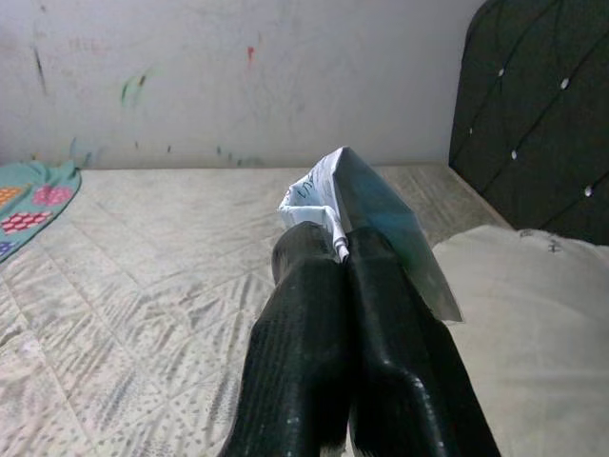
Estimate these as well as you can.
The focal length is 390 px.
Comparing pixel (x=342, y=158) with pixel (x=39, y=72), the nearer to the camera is pixel (x=342, y=158).
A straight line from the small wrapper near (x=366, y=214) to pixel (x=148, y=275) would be 798 millimetres long.
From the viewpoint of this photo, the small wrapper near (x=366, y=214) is 109 millimetres away.
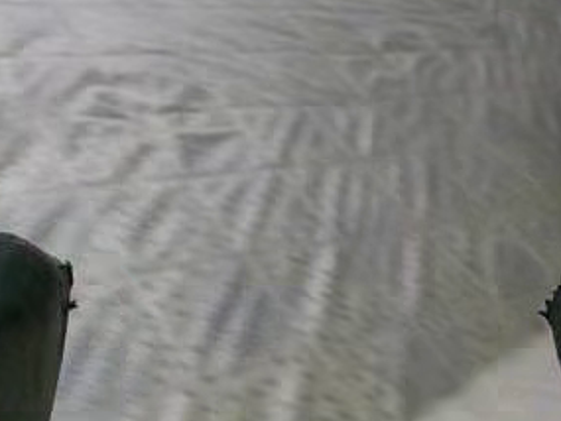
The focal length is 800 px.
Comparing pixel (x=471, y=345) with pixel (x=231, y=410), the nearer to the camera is pixel (x=231, y=410).
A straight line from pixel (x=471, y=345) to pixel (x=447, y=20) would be 615 millimetres long.
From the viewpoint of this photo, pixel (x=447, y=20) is 1108 millimetres away.
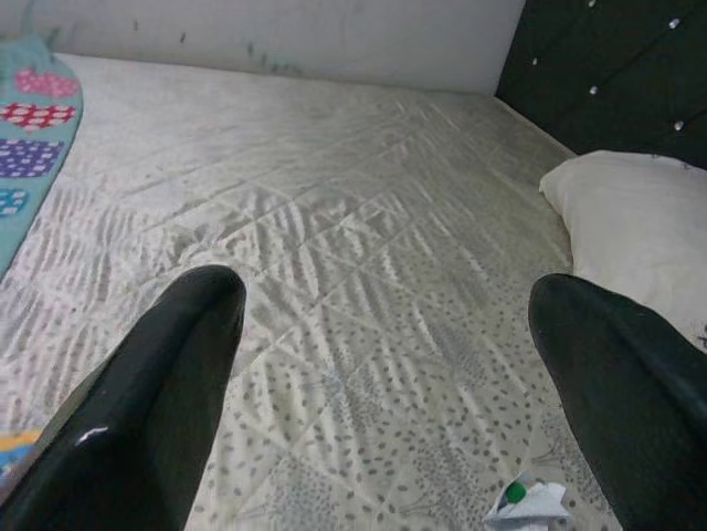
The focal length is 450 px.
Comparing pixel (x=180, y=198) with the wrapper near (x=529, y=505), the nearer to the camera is the wrapper near (x=529, y=505).
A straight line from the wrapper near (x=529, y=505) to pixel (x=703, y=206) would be 564 millimetres long.
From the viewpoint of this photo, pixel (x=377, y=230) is 757 millimetres away.
